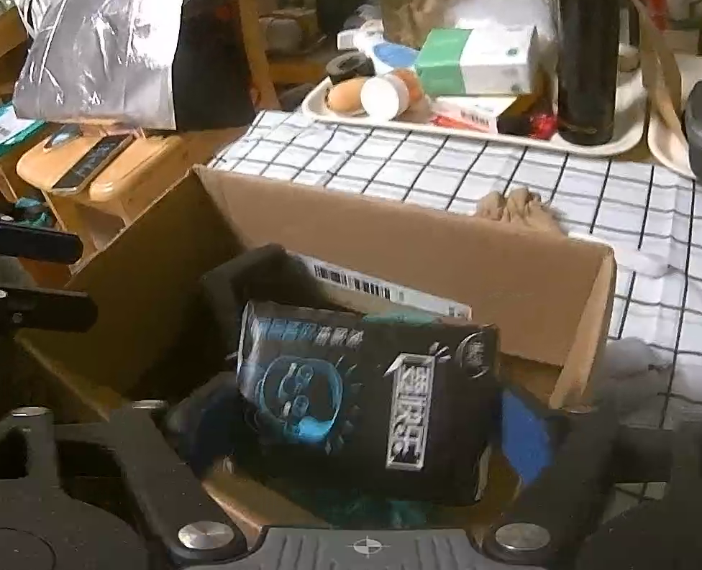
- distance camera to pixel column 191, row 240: 13 in
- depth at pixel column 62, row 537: 2 in
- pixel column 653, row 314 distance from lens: 15 in
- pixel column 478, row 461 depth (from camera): 4 in
